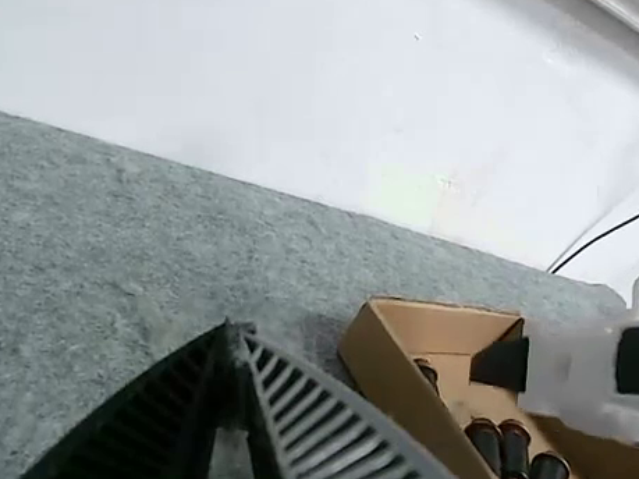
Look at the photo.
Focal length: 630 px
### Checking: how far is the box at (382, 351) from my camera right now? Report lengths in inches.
Approximately 13.4in.

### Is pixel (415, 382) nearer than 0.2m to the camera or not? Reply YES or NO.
NO.

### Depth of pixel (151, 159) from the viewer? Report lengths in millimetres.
Approximately 452mm.

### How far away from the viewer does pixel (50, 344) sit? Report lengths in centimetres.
Approximately 26.6cm.

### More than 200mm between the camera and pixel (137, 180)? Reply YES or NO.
YES.

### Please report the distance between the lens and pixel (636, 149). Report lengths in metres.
Approximately 0.653m.

